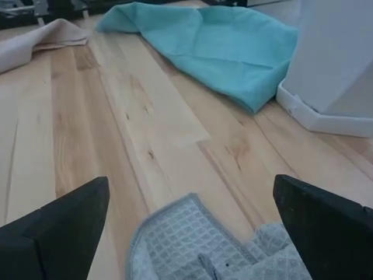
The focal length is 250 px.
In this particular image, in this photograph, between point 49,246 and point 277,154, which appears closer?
point 49,246

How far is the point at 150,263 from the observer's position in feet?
0.559

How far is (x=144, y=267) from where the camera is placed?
16.1 cm

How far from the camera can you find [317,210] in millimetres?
83

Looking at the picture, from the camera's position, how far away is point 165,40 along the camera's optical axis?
470 millimetres

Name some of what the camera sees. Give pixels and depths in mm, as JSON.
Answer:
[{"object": "grey cloth", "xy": [189, 241], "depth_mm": 191}]

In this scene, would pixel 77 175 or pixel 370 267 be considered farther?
pixel 77 175

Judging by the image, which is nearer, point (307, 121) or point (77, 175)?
point (77, 175)

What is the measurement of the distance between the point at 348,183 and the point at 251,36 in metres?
0.333

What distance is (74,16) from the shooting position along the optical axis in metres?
0.600

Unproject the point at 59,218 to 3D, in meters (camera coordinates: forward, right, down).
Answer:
(0.066, -0.035, 0.021)

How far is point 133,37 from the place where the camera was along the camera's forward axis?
20.22 inches

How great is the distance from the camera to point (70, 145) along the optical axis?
28.3 cm

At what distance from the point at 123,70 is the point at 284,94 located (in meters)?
0.250

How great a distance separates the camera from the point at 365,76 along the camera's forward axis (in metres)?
0.242

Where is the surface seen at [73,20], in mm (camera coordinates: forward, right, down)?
(600, -280, -297)

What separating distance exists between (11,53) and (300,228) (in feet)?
1.663

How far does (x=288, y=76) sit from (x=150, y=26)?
1.025ft
